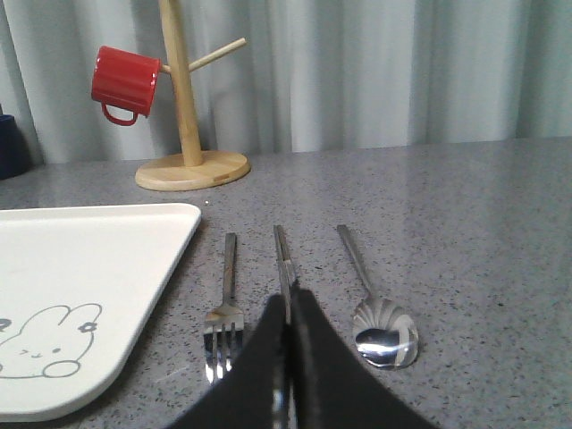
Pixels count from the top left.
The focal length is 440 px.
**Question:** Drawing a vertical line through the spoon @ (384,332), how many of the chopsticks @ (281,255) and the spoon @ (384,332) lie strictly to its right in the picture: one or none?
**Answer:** none

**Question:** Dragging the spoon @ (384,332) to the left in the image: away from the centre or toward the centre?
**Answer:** toward the centre

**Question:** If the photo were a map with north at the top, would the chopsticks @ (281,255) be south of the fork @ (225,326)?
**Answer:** no

